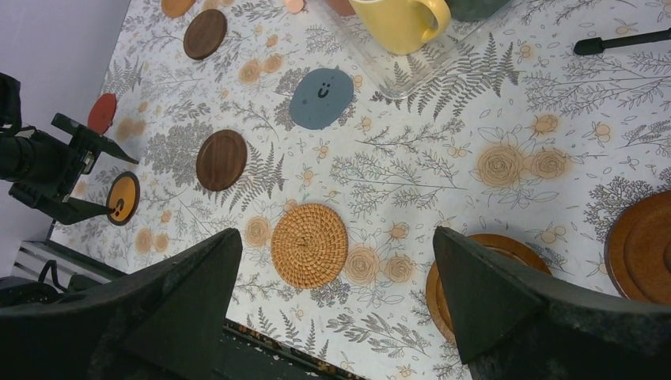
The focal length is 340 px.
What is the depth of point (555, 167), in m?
0.310
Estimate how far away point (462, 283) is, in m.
0.116
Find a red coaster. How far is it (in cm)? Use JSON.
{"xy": [101, 115], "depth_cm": 64.6}
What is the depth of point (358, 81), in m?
0.419
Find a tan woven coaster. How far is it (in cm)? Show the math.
Location: (308, 245)
Opposite edges: (309, 203), (309, 287)
Apparent span = 287 - 203 = 84 px
Physical span ~ 9.6 cm
Distance from the camera = focal length * physical span / apparent span = 340 * 9.6 / 84 = 38.9 cm
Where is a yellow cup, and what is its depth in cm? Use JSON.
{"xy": [397, 20], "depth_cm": 33.2}
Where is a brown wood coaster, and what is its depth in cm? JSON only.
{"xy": [222, 153], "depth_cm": 48.2}
